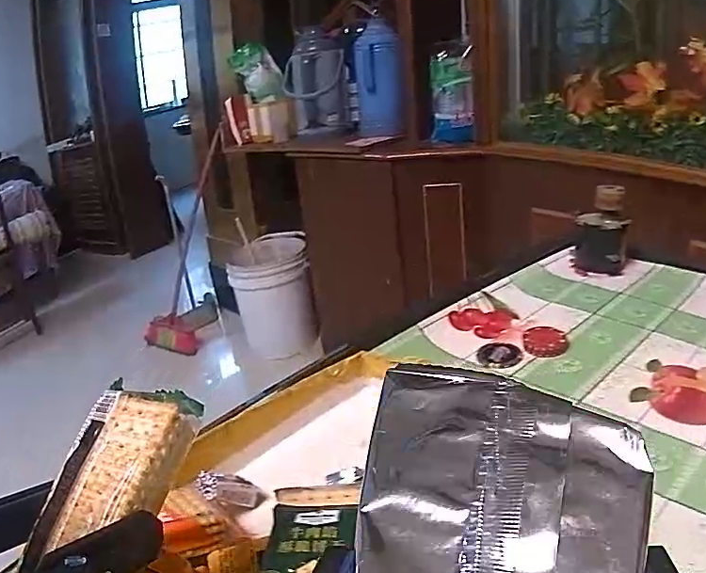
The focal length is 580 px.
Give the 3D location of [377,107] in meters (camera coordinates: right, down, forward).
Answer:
(0.052, -0.525, 1.648)

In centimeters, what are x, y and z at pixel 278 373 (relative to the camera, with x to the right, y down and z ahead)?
(-26.2, 28.9, 198.5)

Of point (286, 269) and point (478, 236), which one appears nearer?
point (478, 236)

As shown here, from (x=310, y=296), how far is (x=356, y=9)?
3.380 ft

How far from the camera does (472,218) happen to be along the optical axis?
1.539m

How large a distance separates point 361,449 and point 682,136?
3.732 feet

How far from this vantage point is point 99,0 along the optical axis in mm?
3116

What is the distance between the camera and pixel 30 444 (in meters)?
1.841

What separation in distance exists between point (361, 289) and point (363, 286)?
1.7cm

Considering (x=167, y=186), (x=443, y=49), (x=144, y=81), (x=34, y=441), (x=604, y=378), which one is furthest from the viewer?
(x=144, y=81)

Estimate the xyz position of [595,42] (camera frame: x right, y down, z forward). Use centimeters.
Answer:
(53.3, -61.3, 122.4)

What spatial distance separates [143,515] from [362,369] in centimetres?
25.4

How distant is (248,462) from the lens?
0.364m

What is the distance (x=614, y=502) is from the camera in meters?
0.098

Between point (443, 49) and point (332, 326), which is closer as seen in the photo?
point (443, 49)

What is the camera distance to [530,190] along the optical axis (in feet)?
4.570

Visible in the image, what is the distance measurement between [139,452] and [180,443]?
0.054 feet

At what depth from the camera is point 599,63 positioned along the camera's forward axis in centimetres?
122.7

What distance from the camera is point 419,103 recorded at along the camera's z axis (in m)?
1.570

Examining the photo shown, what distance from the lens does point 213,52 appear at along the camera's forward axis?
6.815 ft

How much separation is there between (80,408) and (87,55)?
2445 mm

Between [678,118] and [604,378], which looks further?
[678,118]

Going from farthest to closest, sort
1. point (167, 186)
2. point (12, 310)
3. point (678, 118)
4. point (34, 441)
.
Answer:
point (167, 186), point (12, 310), point (34, 441), point (678, 118)
